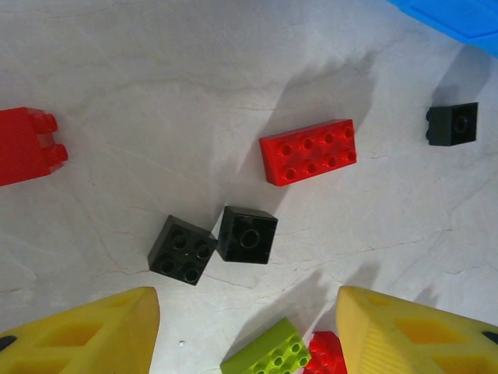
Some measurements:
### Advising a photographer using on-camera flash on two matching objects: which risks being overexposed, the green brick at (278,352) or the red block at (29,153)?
the red block

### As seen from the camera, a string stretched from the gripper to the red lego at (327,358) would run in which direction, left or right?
right

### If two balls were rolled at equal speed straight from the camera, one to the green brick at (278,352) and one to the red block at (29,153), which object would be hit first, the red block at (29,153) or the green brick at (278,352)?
the red block

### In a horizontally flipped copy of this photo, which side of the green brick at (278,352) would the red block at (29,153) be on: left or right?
right

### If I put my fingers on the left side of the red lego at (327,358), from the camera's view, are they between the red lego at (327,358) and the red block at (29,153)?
yes

